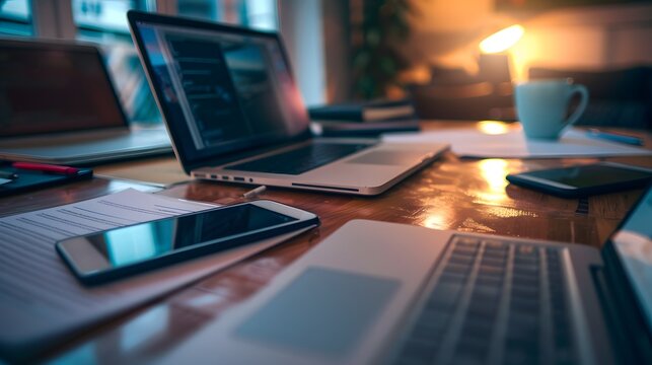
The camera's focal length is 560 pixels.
### Which is at a greater distance from the camera, the point at [230, 60] or the red pen?
the point at [230, 60]

### In this picture, how far from the camera is the laptop keyboard at [300, 158]?
0.587 m

### Find the depth of the point at [210, 83].
0.590 m

### I need the actual distance from the laptop keyboard at [300, 158] to the point at [230, 60], not the on-screen one.
0.148 m

